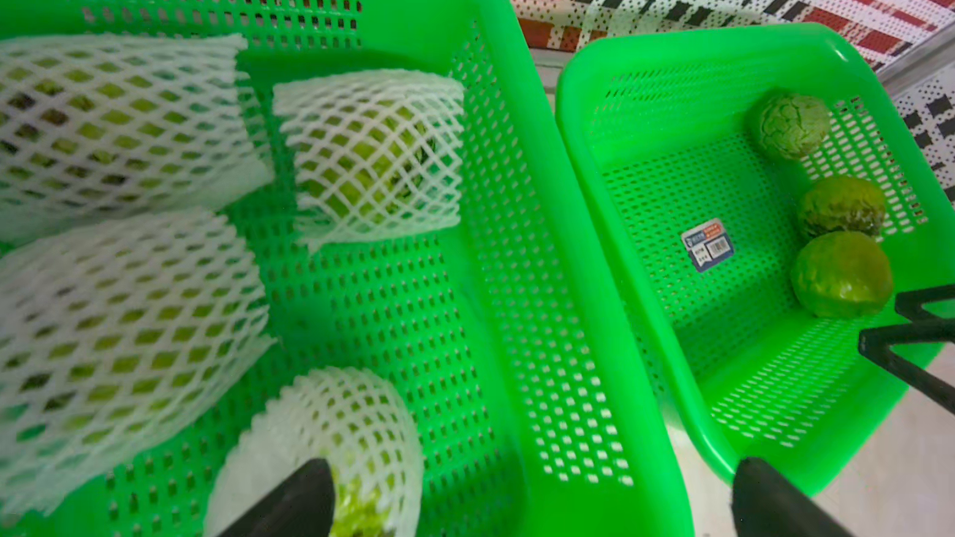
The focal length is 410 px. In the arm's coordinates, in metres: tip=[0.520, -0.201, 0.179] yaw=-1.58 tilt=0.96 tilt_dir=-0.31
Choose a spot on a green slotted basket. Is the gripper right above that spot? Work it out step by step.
Green slotted basket: at (511, 267)
Spot straight below the gripper: (419, 464)
Error right in the image ≈ 0.034 m
Error up in the image ≈ 0.097 m
Image right, in the arm's axes = (cos(yaw), sin(yaw)) = (cos(-1.58), sin(-1.58)) = (-0.009, -1.000)
Image up, in the arm's axes = (-sin(yaw), cos(yaw)) = (1.000, -0.009)
Move = error right × image right + error up × image up = 0.034 × (-0.009, -1.000) + 0.097 × (1.000, -0.009) = (0.097, -0.035) m
Target = tip + move = (0.520, -0.201) + (0.097, -0.035) = (0.617, -0.236) m
Length of the move = √(0.097² + (-0.035)²) = 0.103 m
Lined up (within 0.02 m)? 0.103 ≥ 0.02, so no
